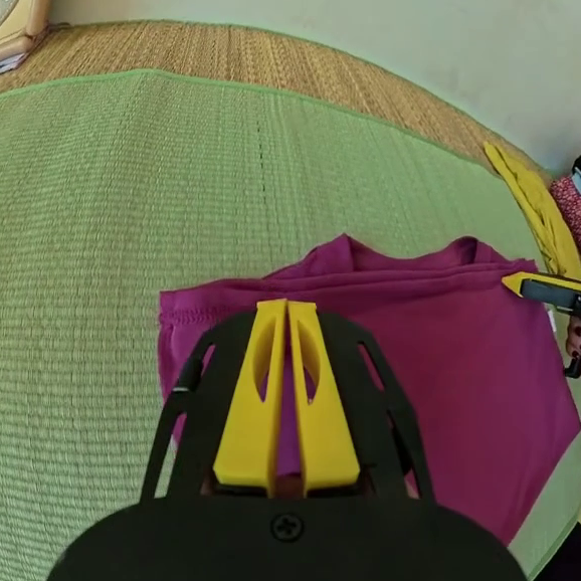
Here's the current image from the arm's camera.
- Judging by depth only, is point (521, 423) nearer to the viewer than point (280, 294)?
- no
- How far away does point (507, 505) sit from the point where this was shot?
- 21.9 cm
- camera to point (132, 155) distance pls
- 24.4 cm
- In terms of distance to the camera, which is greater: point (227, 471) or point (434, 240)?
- point (434, 240)
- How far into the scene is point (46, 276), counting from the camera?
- 18.1 cm
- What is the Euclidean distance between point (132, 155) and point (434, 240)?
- 36.7 cm
